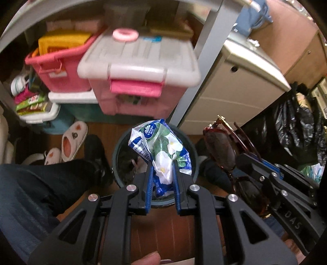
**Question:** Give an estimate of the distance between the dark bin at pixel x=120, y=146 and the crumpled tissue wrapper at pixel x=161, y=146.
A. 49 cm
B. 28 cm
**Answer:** B

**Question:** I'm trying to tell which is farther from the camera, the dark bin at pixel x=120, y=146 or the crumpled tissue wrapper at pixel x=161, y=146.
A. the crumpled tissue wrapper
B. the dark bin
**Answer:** B

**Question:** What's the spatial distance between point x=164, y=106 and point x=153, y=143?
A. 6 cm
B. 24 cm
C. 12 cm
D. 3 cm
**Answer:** B

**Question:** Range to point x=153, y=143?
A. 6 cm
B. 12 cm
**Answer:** B

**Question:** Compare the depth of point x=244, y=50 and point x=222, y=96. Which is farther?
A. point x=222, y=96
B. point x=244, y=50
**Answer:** A

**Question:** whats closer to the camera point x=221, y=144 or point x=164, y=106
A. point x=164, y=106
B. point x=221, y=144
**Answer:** B

